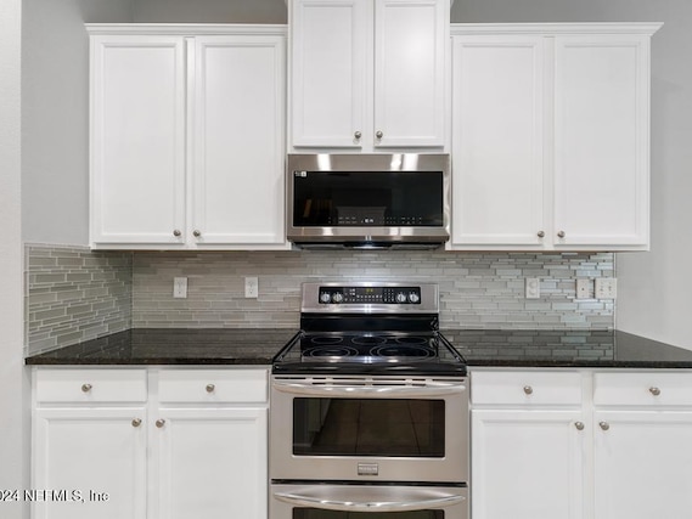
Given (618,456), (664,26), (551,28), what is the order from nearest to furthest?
(618,456), (551,28), (664,26)

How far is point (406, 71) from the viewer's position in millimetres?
1940

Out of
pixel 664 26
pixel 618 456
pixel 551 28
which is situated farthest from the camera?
pixel 664 26

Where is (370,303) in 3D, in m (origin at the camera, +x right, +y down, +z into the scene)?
(0.13, 0.23, 2.25)

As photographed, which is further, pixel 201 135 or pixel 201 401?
pixel 201 135

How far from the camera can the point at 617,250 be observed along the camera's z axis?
1.95 m

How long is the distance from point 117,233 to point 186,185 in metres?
0.39

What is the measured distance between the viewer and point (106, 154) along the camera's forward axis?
2024mm

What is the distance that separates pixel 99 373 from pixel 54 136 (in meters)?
1.00

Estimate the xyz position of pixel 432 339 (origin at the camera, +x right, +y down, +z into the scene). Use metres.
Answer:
(0.42, 0.39, 2.10)

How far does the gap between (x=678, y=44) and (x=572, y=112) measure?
3.23ft

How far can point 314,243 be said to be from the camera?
2.10 metres

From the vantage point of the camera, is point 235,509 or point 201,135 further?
point 201,135

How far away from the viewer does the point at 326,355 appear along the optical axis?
1769 mm

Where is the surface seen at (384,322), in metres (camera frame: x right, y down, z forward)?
(0.20, 0.33, 2.25)

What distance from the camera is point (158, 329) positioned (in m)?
2.36

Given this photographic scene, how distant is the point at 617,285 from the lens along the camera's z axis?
7.41 feet

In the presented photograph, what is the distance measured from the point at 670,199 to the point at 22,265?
304 centimetres

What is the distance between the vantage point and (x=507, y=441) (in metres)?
1.63

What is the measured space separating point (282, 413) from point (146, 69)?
1649 mm

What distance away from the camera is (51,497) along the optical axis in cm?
170

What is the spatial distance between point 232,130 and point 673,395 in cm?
213

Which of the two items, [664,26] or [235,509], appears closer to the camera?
[235,509]
